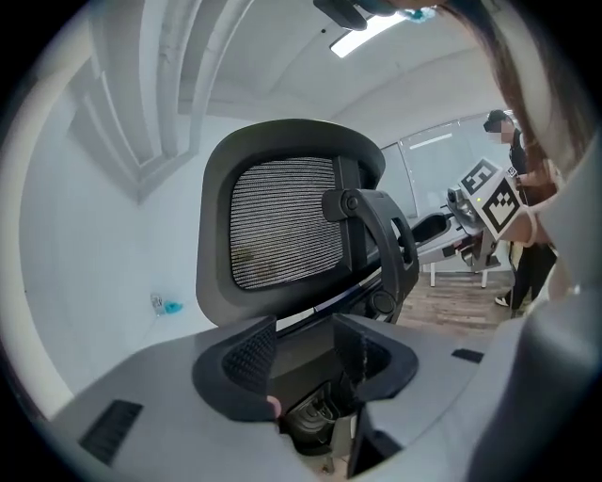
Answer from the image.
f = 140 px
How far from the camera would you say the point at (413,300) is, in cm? 143.5 centimeters
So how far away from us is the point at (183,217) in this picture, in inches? 36.1 inches
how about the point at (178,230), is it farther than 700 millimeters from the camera Yes
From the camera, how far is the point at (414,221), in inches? 79.0 inches
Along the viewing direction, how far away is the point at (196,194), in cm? 97.8 centimeters
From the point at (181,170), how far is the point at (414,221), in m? 3.090 meters
